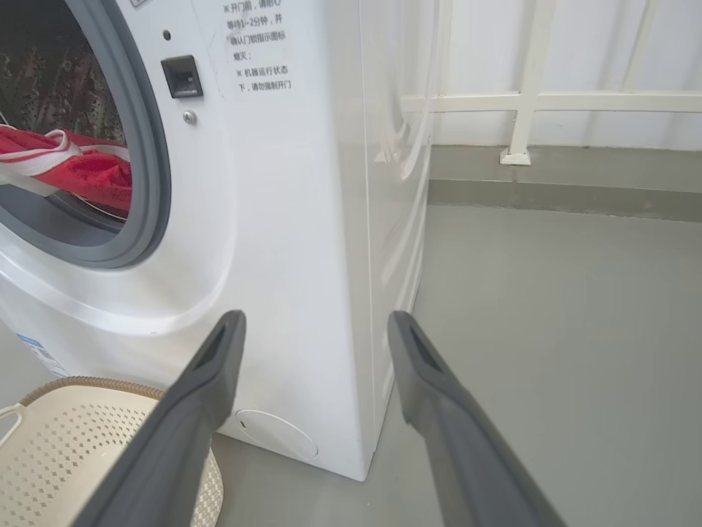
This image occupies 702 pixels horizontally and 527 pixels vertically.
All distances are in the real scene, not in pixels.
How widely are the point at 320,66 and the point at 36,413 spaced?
527 millimetres

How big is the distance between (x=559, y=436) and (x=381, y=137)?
1.436 feet

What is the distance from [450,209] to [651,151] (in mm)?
511

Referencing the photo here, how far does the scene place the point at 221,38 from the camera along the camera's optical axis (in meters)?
0.155

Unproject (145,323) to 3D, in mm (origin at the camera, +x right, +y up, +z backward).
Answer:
(-218, -64, -355)

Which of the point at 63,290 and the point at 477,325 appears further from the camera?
the point at 477,325

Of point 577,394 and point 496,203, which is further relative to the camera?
point 496,203

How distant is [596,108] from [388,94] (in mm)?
801

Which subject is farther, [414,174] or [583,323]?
[583,323]

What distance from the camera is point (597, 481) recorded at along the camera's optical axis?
425 mm

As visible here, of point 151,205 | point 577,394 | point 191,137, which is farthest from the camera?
point 577,394

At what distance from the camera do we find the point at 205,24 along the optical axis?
6.03 inches

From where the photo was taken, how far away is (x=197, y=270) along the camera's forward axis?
0.286 m

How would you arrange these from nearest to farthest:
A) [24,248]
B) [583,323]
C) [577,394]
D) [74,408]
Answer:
[24,248]
[74,408]
[577,394]
[583,323]

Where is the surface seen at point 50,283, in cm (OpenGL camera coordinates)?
(-35.8, -2.4, -38.0)

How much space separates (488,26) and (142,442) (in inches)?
39.59

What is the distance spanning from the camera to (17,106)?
362mm

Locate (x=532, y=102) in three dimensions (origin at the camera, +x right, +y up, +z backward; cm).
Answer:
(40.2, 36.0, -84.6)

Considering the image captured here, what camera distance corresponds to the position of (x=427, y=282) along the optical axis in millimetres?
711

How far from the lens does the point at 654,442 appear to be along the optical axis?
456 mm

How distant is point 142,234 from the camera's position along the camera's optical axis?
0.914ft

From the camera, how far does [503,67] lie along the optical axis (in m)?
0.862
